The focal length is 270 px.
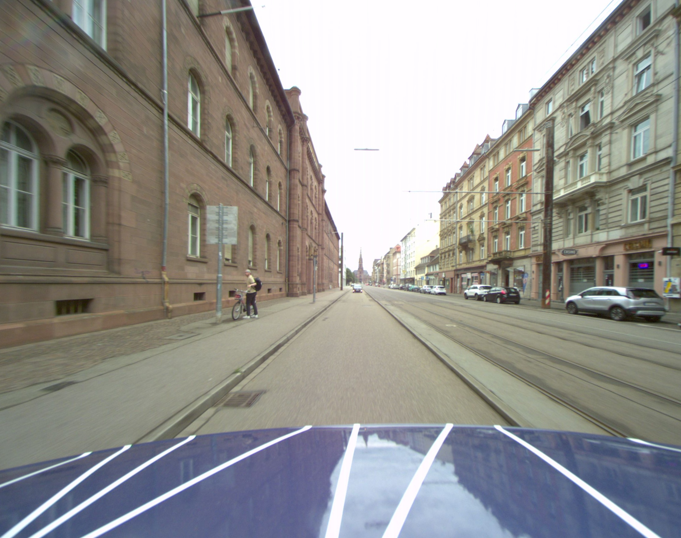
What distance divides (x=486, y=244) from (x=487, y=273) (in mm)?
3809

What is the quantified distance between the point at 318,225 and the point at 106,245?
35.7 meters

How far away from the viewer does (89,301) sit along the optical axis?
23.9 ft

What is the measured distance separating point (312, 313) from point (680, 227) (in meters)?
19.4

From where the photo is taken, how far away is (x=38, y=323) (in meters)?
6.17

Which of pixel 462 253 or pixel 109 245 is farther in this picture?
pixel 462 253

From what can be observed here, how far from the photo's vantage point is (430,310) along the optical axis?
15208 millimetres

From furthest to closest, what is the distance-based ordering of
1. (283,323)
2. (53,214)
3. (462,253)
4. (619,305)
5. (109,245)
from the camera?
(462,253), (619,305), (283,323), (109,245), (53,214)

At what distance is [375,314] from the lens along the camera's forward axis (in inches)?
558

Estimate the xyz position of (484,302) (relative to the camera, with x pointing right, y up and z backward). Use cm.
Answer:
(1303, -304, -2383)

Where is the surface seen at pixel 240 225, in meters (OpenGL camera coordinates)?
(-5.72, 2.44, -16.41)

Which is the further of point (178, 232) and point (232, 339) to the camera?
point (178, 232)

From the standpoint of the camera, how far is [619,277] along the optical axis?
1616 centimetres

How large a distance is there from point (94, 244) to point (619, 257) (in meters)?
25.7

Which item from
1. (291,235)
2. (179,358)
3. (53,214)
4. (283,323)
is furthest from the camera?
(291,235)

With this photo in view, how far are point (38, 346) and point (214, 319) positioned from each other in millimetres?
5218

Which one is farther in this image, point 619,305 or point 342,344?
point 619,305

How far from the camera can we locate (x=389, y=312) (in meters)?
14.4

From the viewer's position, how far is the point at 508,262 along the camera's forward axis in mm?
28172

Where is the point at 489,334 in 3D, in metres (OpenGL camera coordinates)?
(4.60, -2.02, -8.06)

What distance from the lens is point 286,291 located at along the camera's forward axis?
25.9 m

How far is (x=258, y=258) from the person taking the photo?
19264mm

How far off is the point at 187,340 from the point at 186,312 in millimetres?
4361
